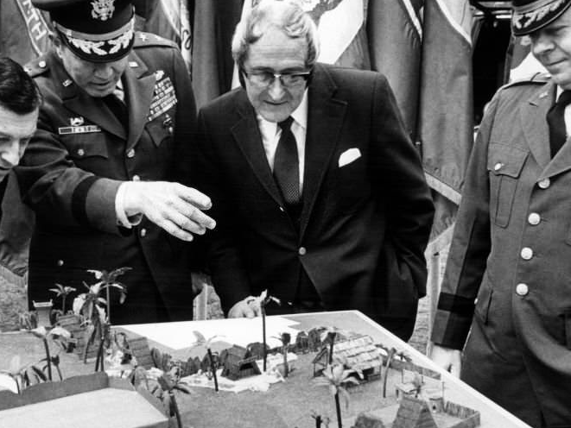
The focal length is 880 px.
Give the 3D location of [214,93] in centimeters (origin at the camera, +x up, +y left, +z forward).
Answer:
(75, 44, 542)

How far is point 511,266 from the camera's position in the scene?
133 inches

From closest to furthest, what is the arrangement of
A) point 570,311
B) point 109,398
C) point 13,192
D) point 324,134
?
point 109,398 < point 570,311 < point 324,134 < point 13,192

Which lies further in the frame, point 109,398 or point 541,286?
point 541,286

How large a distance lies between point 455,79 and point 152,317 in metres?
2.49

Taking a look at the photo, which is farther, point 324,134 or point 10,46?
point 10,46

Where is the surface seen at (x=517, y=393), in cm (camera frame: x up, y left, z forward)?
(-68, -88, 339)

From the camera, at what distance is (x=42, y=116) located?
3.88m

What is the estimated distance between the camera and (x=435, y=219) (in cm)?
552

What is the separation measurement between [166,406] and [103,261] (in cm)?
168

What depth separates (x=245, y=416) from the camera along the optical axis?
2.60 m

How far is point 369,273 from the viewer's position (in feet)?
13.5

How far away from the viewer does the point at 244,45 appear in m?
3.74

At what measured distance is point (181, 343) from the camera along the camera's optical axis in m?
3.41

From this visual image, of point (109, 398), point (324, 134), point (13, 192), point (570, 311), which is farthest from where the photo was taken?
point (13, 192)

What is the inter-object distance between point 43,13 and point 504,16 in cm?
300

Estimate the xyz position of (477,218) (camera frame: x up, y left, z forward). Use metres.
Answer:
(-0.02, -0.79, 3.65)

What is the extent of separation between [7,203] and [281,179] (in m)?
1.90

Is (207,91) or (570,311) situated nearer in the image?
(570,311)

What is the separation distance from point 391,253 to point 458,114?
5.00 ft

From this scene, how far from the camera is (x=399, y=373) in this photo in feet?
10.2

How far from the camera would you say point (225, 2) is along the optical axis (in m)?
5.46

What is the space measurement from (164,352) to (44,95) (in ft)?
4.59
